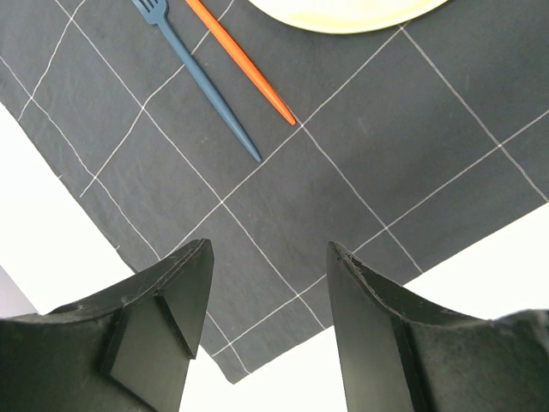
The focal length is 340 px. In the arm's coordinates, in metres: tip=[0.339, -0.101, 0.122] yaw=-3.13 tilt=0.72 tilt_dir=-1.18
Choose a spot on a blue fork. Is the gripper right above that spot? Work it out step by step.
Blue fork: at (202, 77)
Where the gripper would land: (318, 200)
Offset right in the image ≈ -0.090 m
Offset up in the image ≈ 0.089 m
Image right, in the arm's axes = (cos(yaw), sin(yaw)) = (cos(-3.13), sin(-3.13)) = (-1.000, -0.012)
Image up, in the arm's axes = (-sin(yaw), cos(yaw)) = (0.012, -1.000)
Move = offset right × image right + offset up × image up = -0.090 × (-1.000, -0.012) + 0.089 × (0.012, -1.000) = (0.091, -0.088) m
Target = tip + move = (0.339, -0.101) + (0.091, -0.088) = (0.430, -0.189) m
Distance to move = √(0.091² + (-0.088)²) = 0.127 m
Lined up (within 0.02 m)? 0.127 ≥ 0.02, so no
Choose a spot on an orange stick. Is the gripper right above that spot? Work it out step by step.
Orange stick: at (244, 60)
Where the gripper would land: (318, 200)
Offset right in the image ≈ -0.056 m
Offset up in the image ≈ 0.099 m
Image right, in the arm's axes = (cos(yaw), sin(yaw)) = (cos(-3.13), sin(-3.13)) = (-1.000, -0.012)
Image up, in the arm's axes = (-sin(yaw), cos(yaw)) = (0.012, -1.000)
Move = offset right × image right + offset up × image up = -0.056 × (-1.000, -0.012) + 0.099 × (0.012, -1.000) = (0.057, -0.098) m
Target = tip + move = (0.339, -0.101) + (0.057, -0.098) = (0.396, -0.199) m
Distance to move = √(0.057² + (-0.098)²) = 0.113 m
Lined up (within 0.02 m)? 0.113 ≥ 0.02, so no
